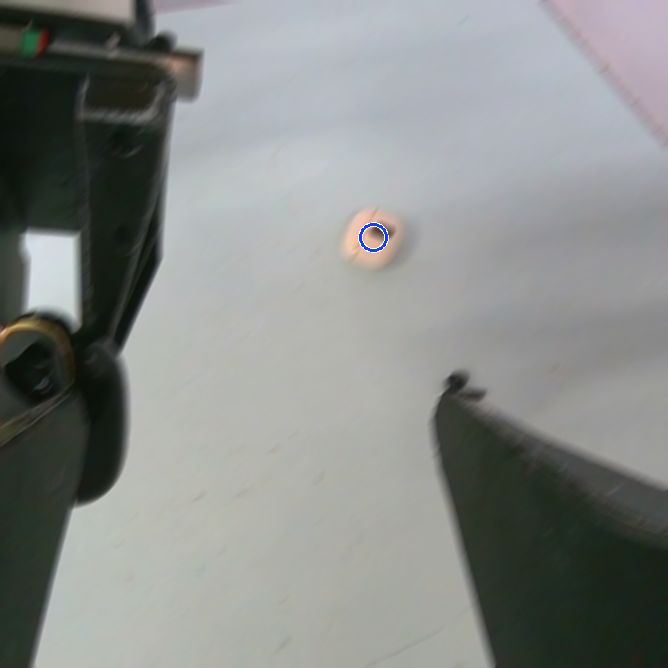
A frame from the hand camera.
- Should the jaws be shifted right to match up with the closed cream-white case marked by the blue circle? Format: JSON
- {"answer": true}
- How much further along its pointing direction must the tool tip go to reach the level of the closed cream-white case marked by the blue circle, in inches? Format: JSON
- {"answer_in": 11.8}
